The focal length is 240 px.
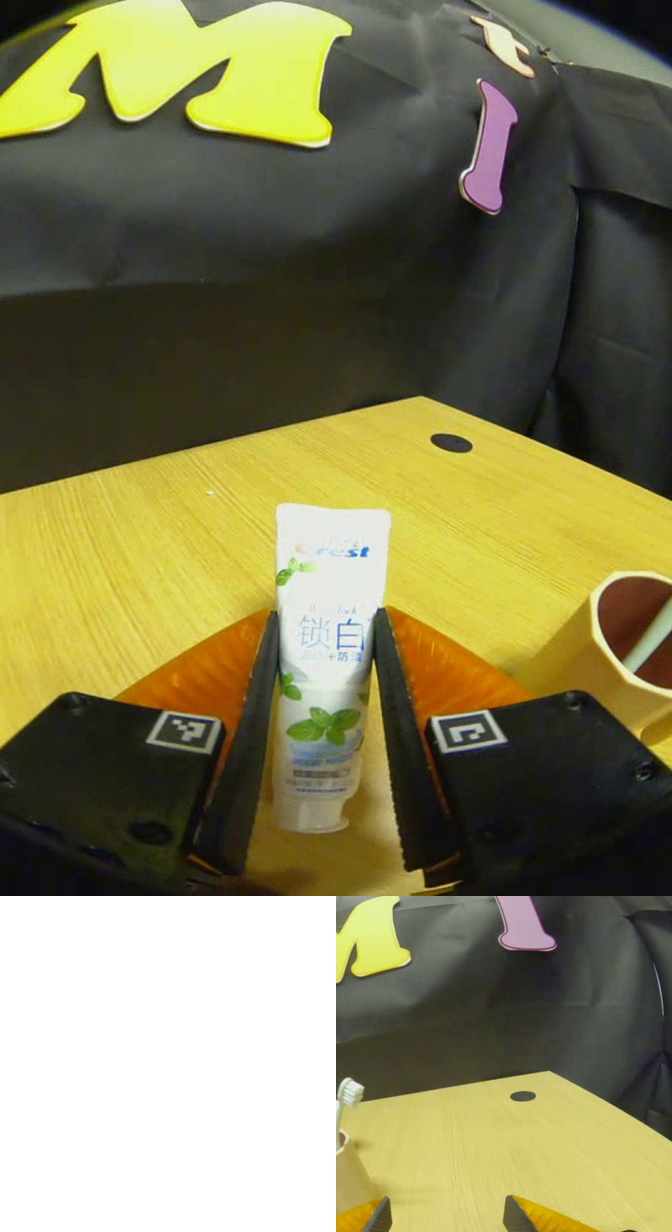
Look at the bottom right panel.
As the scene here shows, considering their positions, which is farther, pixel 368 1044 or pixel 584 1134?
pixel 368 1044

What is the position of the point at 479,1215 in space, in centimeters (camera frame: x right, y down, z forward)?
(-1.4, 16.5, 17.5)

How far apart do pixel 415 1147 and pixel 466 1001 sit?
0.386 meters

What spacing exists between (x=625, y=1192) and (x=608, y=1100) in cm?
51.0

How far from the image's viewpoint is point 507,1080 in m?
0.598

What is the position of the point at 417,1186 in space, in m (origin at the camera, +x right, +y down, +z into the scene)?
(-0.096, 0.161, 0.217)

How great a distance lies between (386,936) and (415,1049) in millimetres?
357

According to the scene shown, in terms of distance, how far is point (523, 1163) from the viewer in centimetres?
26.1

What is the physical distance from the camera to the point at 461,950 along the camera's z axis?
48.2 centimetres

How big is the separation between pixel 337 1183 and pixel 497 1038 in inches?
19.75

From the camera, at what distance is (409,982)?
0.476 m

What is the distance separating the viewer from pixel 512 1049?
600 millimetres

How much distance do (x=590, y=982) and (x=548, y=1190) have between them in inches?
23.13

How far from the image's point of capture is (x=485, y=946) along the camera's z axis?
490 mm

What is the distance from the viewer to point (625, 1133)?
31.3 cm

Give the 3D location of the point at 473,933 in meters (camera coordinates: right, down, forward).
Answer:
(-0.049, -0.367, 0.477)

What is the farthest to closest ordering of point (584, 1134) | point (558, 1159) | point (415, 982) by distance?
1. point (415, 982)
2. point (584, 1134)
3. point (558, 1159)

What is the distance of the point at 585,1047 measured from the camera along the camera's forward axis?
0.627 meters

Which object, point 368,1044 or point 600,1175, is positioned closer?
point 600,1175

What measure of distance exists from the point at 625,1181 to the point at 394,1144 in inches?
13.43

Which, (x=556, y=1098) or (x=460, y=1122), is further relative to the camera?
(x=556, y=1098)

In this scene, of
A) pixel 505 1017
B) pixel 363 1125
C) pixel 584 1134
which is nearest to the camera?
pixel 584 1134

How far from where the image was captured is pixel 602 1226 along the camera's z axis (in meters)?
0.151
